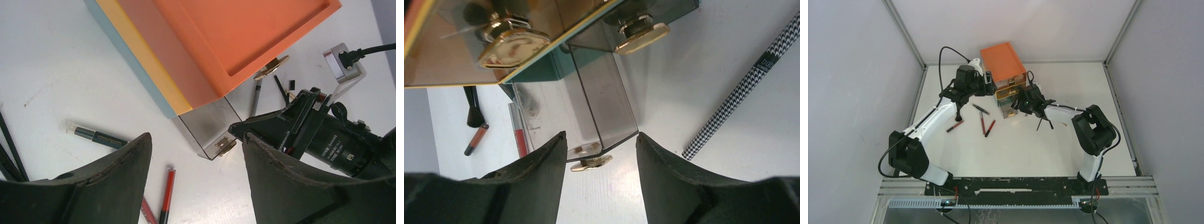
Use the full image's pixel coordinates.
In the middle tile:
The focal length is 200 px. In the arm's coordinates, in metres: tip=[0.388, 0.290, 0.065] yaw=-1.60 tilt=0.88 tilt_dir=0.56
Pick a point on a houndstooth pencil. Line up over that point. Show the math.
Houndstooth pencil: pixel (740, 89)
Where the gripper would land: (614, 129)
Offset right in the picture ≈ 0.083 m
Offset up in the picture ≈ 0.034 m
Picture right, in the arm's axes = (cos(yaw), sin(yaw)) = (cos(-1.60), sin(-1.60)) = (-0.029, -1.000)
Picture up, in the arm's axes = (-sin(yaw), cos(yaw)) = (1.000, -0.029)
Move = offset right × picture right + offset up × picture up = 0.083 × (-0.029, -1.000) + 0.034 × (1.000, -0.029) = (0.032, -0.084) m
Target = tip + move = (0.388, 0.290) + (0.032, -0.084) = (0.420, 0.206) m
Distance to move = √(0.032² + (-0.084)²) = 0.090 m
Lined up before moving (within 0.02 m)? 0.090 ≥ 0.02, so no
